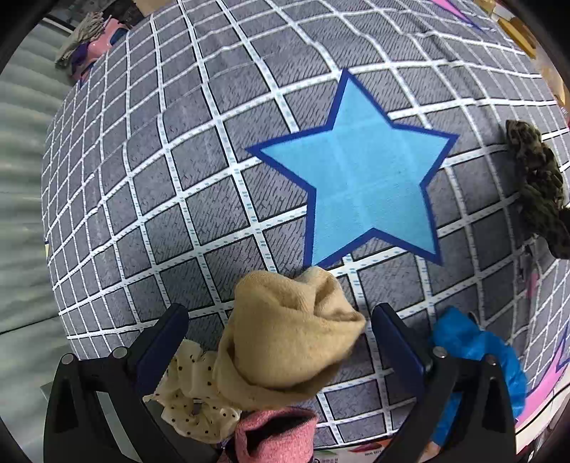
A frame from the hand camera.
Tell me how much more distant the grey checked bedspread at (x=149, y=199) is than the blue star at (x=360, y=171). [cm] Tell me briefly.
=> About 2.5 cm further away.
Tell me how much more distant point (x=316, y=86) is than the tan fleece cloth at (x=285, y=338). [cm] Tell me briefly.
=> About 3.4 cm further away.
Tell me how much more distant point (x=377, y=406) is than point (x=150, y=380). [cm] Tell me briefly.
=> About 5.8 cm further away.
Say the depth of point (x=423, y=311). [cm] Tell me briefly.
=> Estimated at 11.2 cm.
